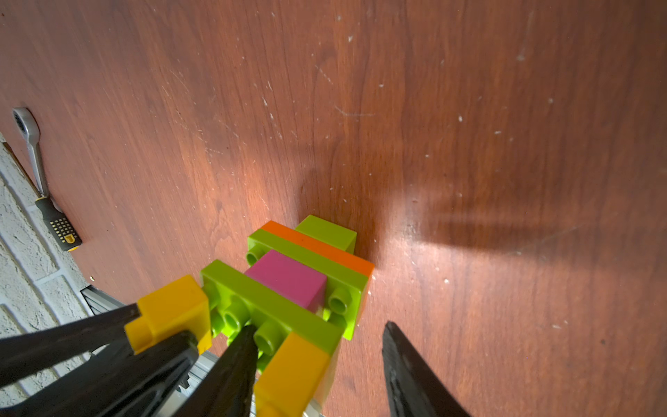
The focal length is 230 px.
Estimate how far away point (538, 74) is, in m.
0.077
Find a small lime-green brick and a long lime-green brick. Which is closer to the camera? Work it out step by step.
Small lime-green brick: pixel (316, 228), depth ≈ 13.3 cm
Long lime-green brick: pixel (225, 281), depth ≈ 9.2 cm
Compare the depths: 9.2 < 13.3
Closer to the camera: long lime-green brick
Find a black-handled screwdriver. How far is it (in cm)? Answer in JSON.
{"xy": [61, 229], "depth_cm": 40.0}
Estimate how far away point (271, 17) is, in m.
0.111
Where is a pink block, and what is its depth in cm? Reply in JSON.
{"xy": [283, 274], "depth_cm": 10.0}
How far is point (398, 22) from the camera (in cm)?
8.9
